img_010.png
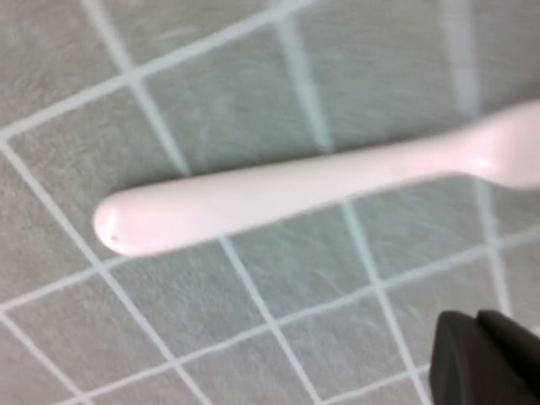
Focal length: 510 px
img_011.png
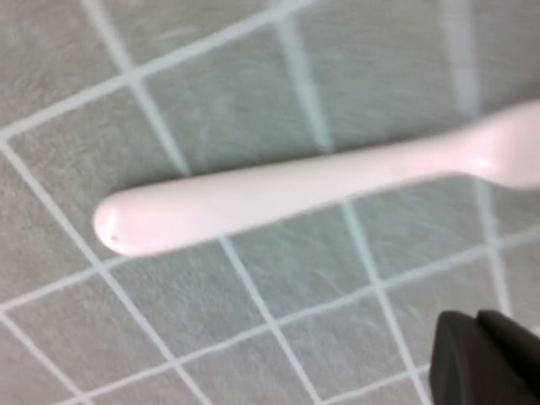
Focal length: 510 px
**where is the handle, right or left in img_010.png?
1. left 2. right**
1

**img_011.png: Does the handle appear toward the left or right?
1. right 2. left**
2

